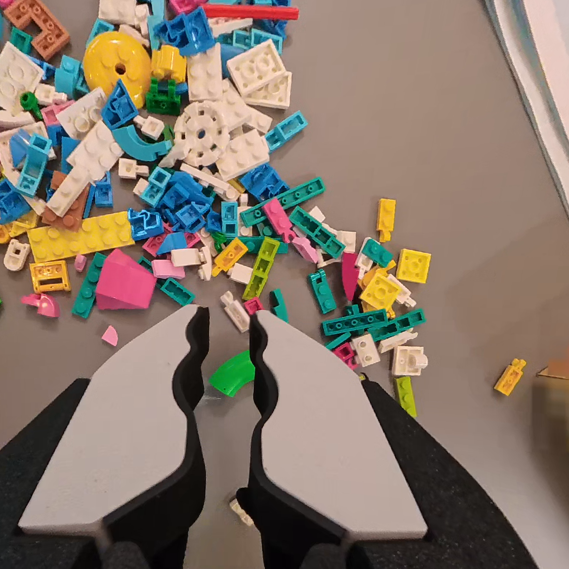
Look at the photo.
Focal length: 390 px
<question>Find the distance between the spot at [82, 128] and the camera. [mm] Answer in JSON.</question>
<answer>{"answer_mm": 181}</answer>
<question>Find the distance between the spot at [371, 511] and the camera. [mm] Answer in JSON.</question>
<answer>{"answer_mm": 63}</answer>
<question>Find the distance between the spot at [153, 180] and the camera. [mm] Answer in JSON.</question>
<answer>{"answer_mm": 182}</answer>
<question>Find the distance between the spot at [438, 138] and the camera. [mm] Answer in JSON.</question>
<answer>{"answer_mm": 238}</answer>
